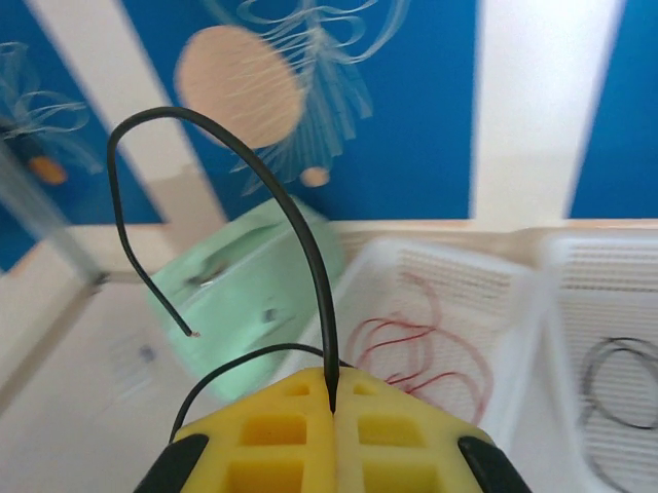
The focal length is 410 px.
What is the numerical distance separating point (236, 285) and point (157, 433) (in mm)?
289

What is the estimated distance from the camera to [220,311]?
499 millimetres

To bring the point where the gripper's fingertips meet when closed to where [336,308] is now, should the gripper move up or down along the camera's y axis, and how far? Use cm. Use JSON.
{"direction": "down", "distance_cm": 5.6}

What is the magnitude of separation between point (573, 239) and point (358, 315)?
32.5 centimetres

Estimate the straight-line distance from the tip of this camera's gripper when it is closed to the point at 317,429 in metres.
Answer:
0.029

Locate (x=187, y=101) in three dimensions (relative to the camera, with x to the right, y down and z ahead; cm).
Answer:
(-19.5, -20.4, 56.3)

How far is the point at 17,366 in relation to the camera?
76.0 cm

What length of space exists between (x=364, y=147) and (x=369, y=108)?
2.29 inches

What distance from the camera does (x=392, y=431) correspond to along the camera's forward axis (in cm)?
7.2

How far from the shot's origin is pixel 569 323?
0.577 meters

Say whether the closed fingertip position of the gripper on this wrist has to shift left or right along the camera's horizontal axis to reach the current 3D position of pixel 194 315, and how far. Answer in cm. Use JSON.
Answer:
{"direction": "left", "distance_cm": 15.7}

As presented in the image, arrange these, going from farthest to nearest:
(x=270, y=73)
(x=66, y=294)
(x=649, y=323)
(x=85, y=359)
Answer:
(x=66, y=294)
(x=85, y=359)
(x=649, y=323)
(x=270, y=73)

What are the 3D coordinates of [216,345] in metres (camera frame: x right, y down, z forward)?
(-0.143, 0.128, 0.521)

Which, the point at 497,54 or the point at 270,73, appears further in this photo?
the point at 270,73

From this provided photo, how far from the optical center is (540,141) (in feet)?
1.620

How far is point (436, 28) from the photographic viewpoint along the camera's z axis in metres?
0.432

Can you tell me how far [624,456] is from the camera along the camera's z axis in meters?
0.450

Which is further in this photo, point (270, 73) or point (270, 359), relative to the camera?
point (270, 359)

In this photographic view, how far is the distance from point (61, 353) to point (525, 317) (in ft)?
2.625

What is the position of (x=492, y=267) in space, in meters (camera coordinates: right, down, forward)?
(0.233, 0.029, 0.566)

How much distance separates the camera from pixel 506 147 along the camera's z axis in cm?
51.0

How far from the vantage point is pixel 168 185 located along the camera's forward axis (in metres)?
0.689

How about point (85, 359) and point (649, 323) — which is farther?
point (85, 359)

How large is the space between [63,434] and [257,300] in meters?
0.406

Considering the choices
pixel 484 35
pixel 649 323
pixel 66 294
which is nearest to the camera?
pixel 484 35

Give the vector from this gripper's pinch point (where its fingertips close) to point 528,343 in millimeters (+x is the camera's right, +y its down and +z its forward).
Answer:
(234, 79, 374)

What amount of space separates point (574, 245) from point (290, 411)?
609 mm
